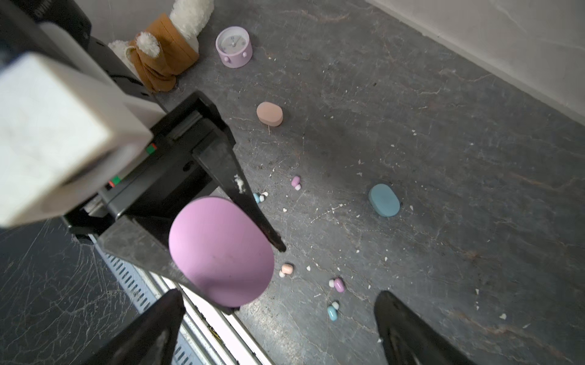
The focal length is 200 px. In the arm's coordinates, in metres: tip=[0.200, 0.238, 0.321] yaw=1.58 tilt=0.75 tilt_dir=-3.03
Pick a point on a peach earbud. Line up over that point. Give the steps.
Peach earbud: pixel (286, 269)
Going straight down, the gripper lands at: (293, 258)
Error right in the image ≈ -0.011 m
Error up in the image ≈ -0.018 m
Image right, in the arm's axes = (cos(yaw), sin(yaw)) = (cos(1.58), sin(1.58)) = (-0.009, 1.000)
Image up, in the arm's axes = (-sin(yaw), cos(yaw)) = (-1.000, -0.009)
Move = error right * image right + error up * image up = -0.011 * (-0.009, 1.000) + (-0.018) * (-1.000, -0.009) = (0.018, -0.011) m
Goal = tip + move = (0.200, 0.238) + (0.018, -0.011) = (0.218, 0.227) m
Length of the move = sqrt(0.018^2 + (-0.011)^2) = 0.021 m
Lined up before the move (within 0.02 m)? 0.021 >= 0.02, so no
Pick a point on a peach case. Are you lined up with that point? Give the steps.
Peach case: pixel (270, 113)
Going straight down, the gripper lands at: (293, 258)
Error right in the image ≈ -0.044 m
Error up in the image ≈ 0.280 m
Image right, in the arm's axes = (cos(yaw), sin(yaw)) = (cos(1.58), sin(1.58)) = (-0.009, 1.000)
Image up, in the arm's axes = (-sin(yaw), cos(yaw)) = (-1.000, -0.009)
Move = error right * image right + error up * image up = -0.044 * (-0.009, 1.000) + 0.280 * (-1.000, -0.009) = (-0.280, -0.047) m
Goal = tip + move = (0.200, 0.238) + (-0.280, -0.047) = (-0.080, 0.191) m
Length of the move = sqrt((-0.280)^2 + (-0.047)^2) = 0.284 m
Lined up (within 0.02 m)? 0.284 >= 0.02, so no
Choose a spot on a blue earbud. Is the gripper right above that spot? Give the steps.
Blue earbud: pixel (332, 311)
Going straight down, the gripper lands at: (293, 258)
Error right in the image ≈ 0.067 m
Error up in the image ≈ -0.081 m
Image right, in the arm's axes = (cos(yaw), sin(yaw)) = (cos(1.58), sin(1.58)) = (-0.009, 1.000)
Image up, in the arm's axes = (-sin(yaw), cos(yaw)) = (-1.000, -0.009)
Move = error right * image right + error up * image up = 0.067 * (-0.009, 1.000) + (-0.081) * (-1.000, -0.009) = (0.080, 0.068) m
Goal = tip + move = (0.200, 0.238) + (0.080, 0.068) = (0.280, 0.306) m
Length of the move = sqrt(0.080^2 + 0.068^2) = 0.105 m
Lined up (within 0.02 m)? 0.105 >= 0.02, so no
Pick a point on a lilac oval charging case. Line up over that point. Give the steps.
Lilac oval charging case: pixel (221, 252)
Going straight down, the gripper lands at: (293, 258)
Error right in the image ≈ -0.029 m
Error up in the image ≈ 0.019 m
Image right, in the arm's axes = (cos(yaw), sin(yaw)) = (cos(1.58), sin(1.58)) = (-0.009, 1.000)
Image up, in the arm's axes = (-sin(yaw), cos(yaw)) = (-1.000, -0.009)
Move = error right * image right + error up * image up = -0.029 * (-0.009, 1.000) + 0.019 * (-1.000, -0.009) = (-0.019, -0.029) m
Goal = tip + move = (0.200, 0.238) + (-0.019, -0.029) = (0.181, 0.209) m
Length of the move = sqrt((-0.019)^2 + (-0.029)^2) = 0.035 m
Lined up before the move (within 0.02 m)? 0.035 >= 0.02, so no
